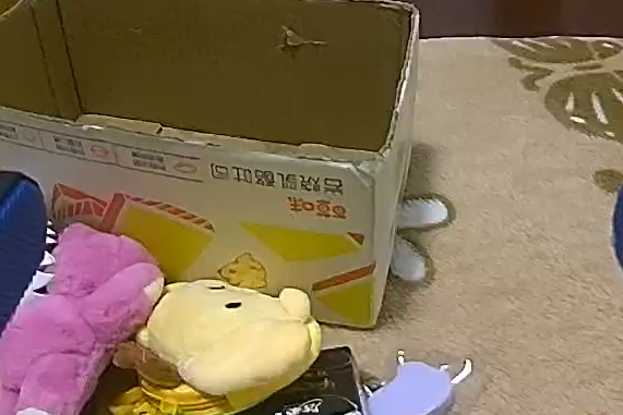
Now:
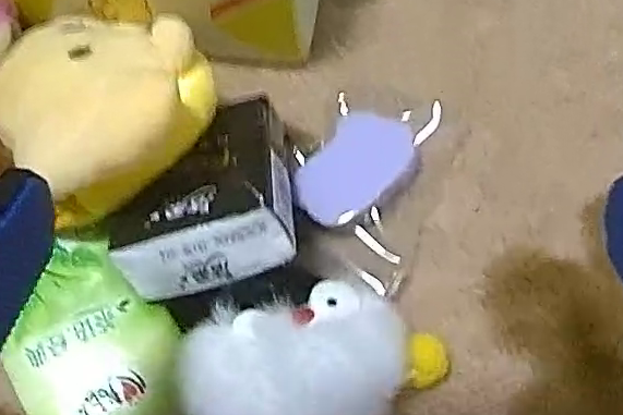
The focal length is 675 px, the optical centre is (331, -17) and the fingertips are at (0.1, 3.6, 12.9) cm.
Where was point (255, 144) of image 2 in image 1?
[346, 375]
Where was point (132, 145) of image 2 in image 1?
[279, 368]
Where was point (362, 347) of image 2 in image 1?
out of view
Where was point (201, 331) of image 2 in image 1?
out of view
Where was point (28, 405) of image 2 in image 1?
out of view
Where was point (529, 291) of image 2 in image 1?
out of view
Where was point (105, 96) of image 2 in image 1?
[262, 336]
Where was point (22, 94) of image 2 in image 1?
[188, 329]
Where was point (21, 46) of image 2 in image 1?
[171, 294]
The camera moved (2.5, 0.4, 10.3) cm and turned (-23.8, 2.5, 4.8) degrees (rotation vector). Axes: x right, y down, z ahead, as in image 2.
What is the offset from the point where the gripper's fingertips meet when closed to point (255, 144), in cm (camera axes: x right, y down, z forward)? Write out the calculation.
Match in image 1: (346, 375)
Lens distortion: too large to triangulate
Depth by eye ~ 18.8 cm
Right of the camera = (x - centre x) * depth / focal length = (255 - 331) * 18.8 / 675 = -2.1 cm
Down from the camera = (y - centre y) * depth / focal length = (144 - (-17)) * 18.8 / 675 = 4.5 cm
Offset = (right, down, depth) - fingertips = (-2.1, 4.5, 18.8) - (0.1, 3.6, 12.9) = (-2.2, 0.9, 5.9) cm
Between the fingers? no
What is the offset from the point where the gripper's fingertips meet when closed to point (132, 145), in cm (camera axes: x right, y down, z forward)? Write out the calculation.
Match in image 1: (279, 368)
Lens distortion: large, but it mostly cancels out here
Corrected for the turn = (279, 368) rotated by (23.8, -2.5, -4.8) degrees = (275, 57)
Parallax in x = 275 - 132 = 143 px
Pixels from centre = 275 - 331 = -56 px
Depth = (focal length * move right - pixels from centre * move ahead) / parallax = (675 * 2.5 - (-56) * 10.3) / 143 = (1687.5 - (-576.8)) / 143 = 2264.3 / 143 = 15.8 cm
Right of the camera ~ -4.9 cm
Down from the camera ~ 4.0 cm
Offset = (right, down, depth) - fingertips = (-4.9, 4.0, 15.8) - (0.1, 3.6, 12.9) = (-5.0, 0.4, 2.9) cm
Between the fingers? no
